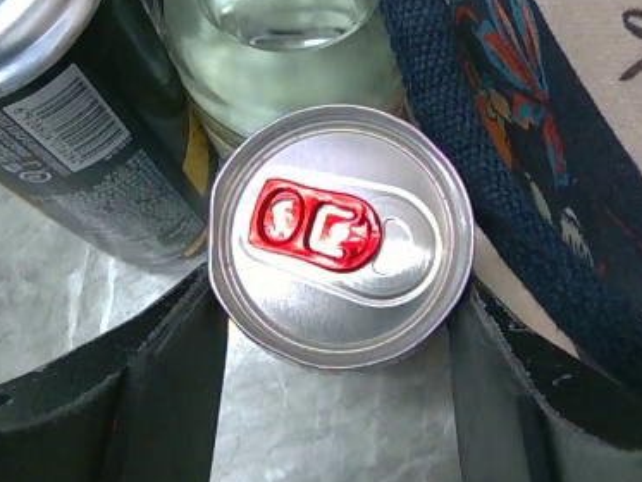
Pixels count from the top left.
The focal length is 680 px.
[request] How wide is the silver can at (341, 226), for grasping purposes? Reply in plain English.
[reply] It measures about 2.0 in.
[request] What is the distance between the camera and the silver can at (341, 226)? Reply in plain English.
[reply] It's about 5.1 in away.
